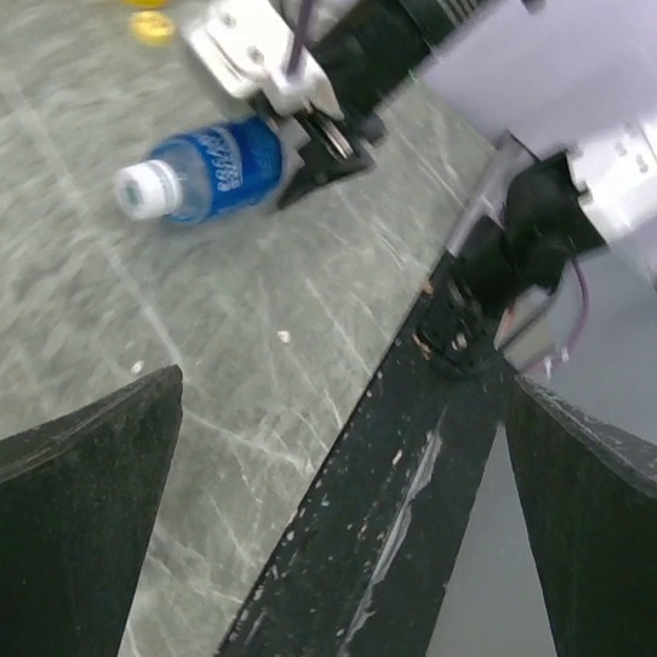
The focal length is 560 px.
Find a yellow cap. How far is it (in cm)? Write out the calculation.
Pixel: (153, 27)
Edges: (132, 28), (174, 28)
Size in the image = 174 - 132 = 42 px
Actual size ~ 3.5 cm
Distance from the camera = focal length * actual size / size in the image = 560 * 3.5 / 42 = 46.7 cm
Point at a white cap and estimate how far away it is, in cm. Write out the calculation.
Pixel: (149, 193)
Edges: (117, 201), (179, 180)
Size in the image = sqrt((179 - 117)**2 + (201 - 180)**2) = 65 px
Actual size ~ 3.8 cm
Distance from the camera = focal length * actual size / size in the image = 560 * 3.8 / 65 = 32.7 cm
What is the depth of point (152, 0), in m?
0.491
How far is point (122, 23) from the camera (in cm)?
47.1
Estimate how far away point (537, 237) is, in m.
0.437
